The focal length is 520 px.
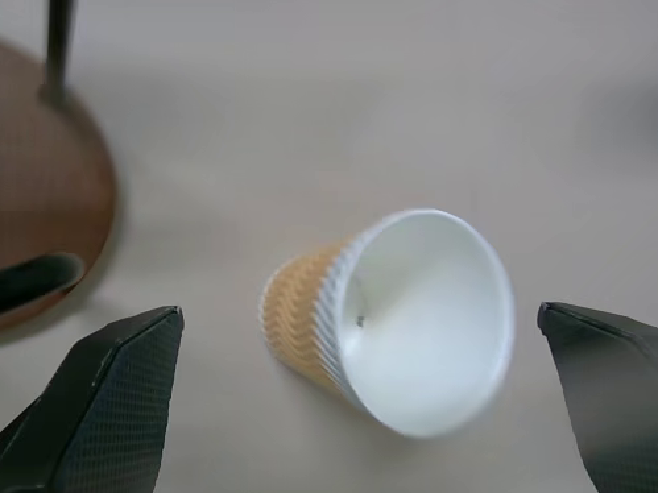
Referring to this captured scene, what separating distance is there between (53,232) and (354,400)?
12.6cm

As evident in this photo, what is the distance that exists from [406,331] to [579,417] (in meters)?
0.13

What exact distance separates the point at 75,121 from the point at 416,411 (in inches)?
6.66

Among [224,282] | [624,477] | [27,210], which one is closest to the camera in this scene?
[624,477]

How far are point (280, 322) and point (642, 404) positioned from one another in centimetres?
15.7

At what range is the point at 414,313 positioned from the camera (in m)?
0.22

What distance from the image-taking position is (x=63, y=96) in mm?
196

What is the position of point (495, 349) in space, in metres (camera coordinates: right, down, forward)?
(0.064, 0.040, 0.202)

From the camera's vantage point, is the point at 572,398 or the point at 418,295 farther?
the point at 418,295

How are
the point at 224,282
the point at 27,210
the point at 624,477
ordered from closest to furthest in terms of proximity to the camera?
the point at 624,477 < the point at 27,210 < the point at 224,282

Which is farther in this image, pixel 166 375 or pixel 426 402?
pixel 426 402

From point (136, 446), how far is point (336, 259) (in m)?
0.11

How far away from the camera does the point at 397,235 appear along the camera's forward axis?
190 millimetres

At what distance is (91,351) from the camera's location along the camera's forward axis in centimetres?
7.2

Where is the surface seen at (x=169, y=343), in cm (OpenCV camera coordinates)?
(-2.9, 1.8, 9.3)

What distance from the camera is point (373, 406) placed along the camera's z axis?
0.17m

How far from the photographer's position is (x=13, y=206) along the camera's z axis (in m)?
0.18

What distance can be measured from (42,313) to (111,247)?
36 millimetres

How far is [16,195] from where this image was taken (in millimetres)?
185

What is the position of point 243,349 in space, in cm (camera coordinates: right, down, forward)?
(-3.9, 4.7, 23.2)

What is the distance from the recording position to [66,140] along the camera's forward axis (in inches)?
7.73

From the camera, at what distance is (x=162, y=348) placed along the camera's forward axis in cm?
8.9

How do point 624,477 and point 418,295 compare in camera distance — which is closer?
point 624,477
